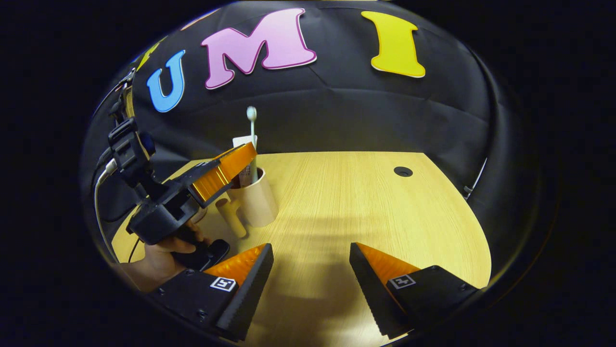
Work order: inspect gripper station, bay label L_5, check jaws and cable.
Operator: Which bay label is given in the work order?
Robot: The bay label is L_5.
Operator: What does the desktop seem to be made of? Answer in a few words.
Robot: Light-coloured wood
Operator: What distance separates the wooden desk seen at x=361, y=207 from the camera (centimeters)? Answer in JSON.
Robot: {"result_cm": 29.0}
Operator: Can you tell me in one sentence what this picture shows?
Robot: A fisheye view over a pale wooden desk shows two black and orange gripper jaws in front, another gripper held by a hand at the left near a cup with a toothbrush in it, and colourful letters on a black backdrop.
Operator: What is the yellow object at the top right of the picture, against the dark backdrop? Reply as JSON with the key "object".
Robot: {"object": "letter I"}
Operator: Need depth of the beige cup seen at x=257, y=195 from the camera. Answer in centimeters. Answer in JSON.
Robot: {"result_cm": 24.5}
